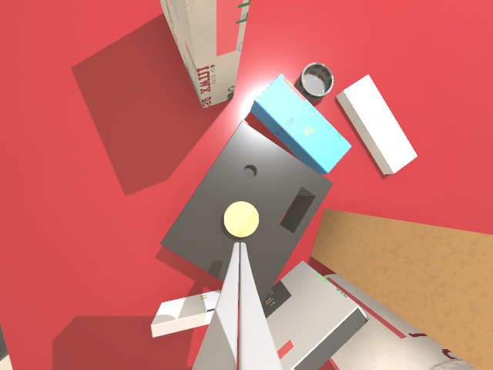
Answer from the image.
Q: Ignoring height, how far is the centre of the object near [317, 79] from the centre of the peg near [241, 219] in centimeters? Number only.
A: 15.3
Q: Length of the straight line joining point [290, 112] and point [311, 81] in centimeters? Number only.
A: 5.8
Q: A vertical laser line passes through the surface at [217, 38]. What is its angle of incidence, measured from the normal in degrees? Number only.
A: 90
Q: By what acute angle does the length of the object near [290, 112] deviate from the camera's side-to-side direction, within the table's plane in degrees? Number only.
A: 43
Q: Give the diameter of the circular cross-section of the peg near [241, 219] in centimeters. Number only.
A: 2.7
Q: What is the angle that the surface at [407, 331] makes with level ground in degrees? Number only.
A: 90
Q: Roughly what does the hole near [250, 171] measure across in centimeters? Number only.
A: 1.1
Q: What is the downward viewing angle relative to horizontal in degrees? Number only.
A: 82
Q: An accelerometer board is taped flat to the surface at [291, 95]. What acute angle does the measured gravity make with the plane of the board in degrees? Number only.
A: 90
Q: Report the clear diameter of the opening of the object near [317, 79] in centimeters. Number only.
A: 3.0
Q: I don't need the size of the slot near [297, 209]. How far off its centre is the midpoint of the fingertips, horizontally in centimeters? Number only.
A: 5.5
